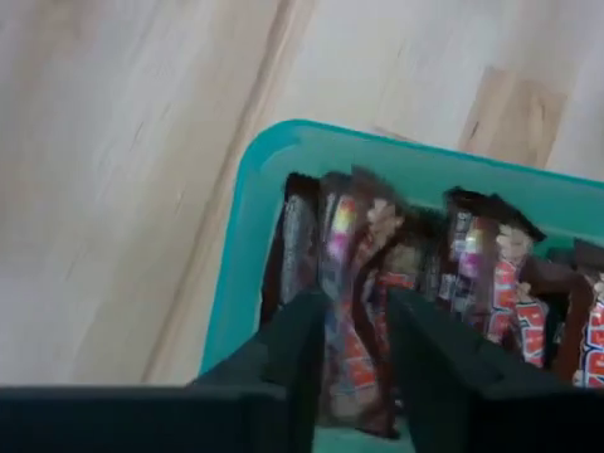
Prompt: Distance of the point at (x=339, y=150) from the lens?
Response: Estimated at 13.3 centimeters.

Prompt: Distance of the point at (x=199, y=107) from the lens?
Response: Estimated at 19.2 centimeters.

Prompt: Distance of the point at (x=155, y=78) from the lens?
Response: Estimated at 19.3 centimeters.

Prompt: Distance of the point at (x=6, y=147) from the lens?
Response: Estimated at 19.1 centimeters.

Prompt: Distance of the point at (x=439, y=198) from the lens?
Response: Estimated at 15.4 centimeters.

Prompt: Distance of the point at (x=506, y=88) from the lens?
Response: Estimated at 19.3 centimeters.

